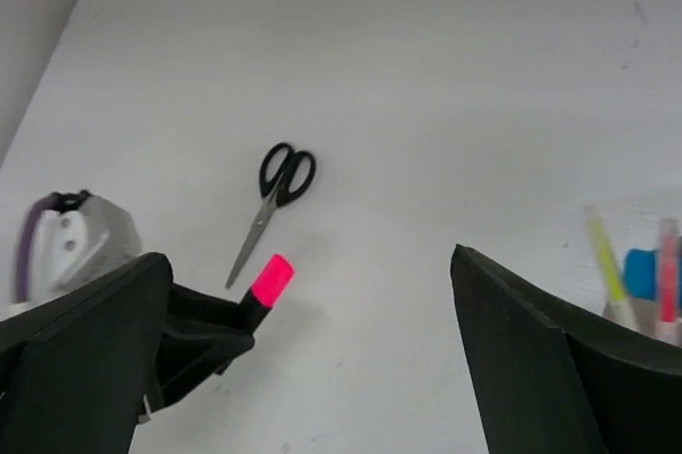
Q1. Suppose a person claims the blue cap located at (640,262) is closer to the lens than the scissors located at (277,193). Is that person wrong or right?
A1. right

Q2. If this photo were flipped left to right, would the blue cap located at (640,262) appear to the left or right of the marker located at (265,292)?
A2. left

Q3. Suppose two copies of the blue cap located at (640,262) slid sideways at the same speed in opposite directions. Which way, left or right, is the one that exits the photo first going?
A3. right

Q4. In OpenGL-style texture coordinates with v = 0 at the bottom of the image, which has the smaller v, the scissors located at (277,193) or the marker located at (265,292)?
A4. the marker

